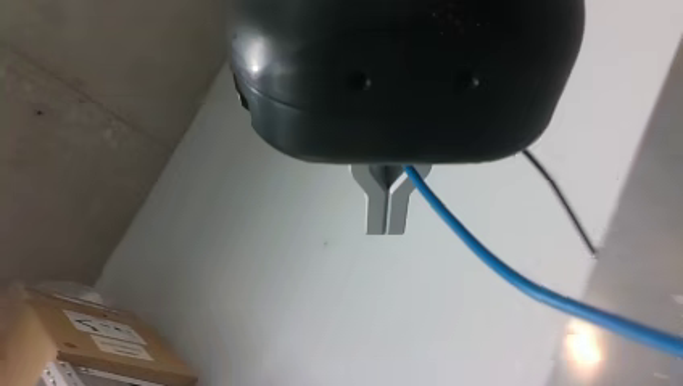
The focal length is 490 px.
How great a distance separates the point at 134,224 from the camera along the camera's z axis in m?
2.150

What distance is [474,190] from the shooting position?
1.173m

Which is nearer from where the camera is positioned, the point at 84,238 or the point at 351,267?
the point at 351,267

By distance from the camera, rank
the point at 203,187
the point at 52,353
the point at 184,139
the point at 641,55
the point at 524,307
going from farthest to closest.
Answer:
the point at 184,139
the point at 203,187
the point at 52,353
the point at 641,55
the point at 524,307

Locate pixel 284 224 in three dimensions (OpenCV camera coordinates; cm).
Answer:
(-19.9, 5.1, 154.5)

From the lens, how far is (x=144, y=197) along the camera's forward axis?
2183 millimetres

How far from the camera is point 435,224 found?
3.916ft

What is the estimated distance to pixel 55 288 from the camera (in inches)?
63.56

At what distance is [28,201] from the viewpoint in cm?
186.3

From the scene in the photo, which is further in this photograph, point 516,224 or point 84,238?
point 84,238

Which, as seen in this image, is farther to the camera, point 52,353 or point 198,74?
point 198,74

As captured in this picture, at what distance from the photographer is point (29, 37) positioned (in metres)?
1.748

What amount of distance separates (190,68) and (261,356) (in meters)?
1.427

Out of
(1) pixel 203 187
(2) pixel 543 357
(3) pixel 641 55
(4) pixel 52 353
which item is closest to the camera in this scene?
(2) pixel 543 357

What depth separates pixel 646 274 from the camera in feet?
0.864

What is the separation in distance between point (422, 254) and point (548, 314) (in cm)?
32.5

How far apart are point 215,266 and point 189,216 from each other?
341mm

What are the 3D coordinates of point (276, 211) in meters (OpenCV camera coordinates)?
(-0.232, 0.011, 1.602)

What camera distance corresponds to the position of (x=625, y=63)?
106.6 centimetres

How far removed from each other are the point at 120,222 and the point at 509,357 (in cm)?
176.7

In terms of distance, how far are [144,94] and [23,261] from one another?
2.680 feet

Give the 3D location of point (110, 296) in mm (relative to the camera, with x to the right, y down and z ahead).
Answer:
(-950, 356, 1973)

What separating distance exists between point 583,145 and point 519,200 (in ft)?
0.564
